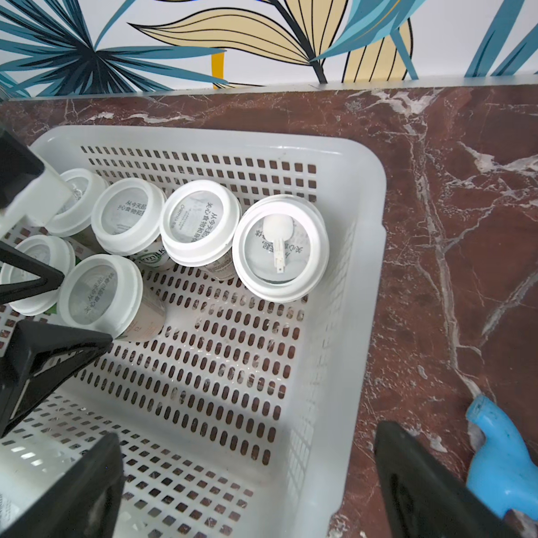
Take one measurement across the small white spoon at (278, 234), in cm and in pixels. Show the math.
True size ≈ 4.2 cm
Edges: (278, 213), (278, 273)
Size in pixels = 273 - 213 = 60 px
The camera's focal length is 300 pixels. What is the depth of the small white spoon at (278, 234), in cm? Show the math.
Depth = focal length * true size / size in pixels = 300 * 4.2 / 60 = 21.0 cm
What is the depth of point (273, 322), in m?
0.281
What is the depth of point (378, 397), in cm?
24.2
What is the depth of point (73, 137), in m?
0.309
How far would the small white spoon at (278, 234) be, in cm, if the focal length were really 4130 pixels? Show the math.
Depth = focal length * true size / size in pixels = 4130 * 4.2 / 60 = 289.1 cm
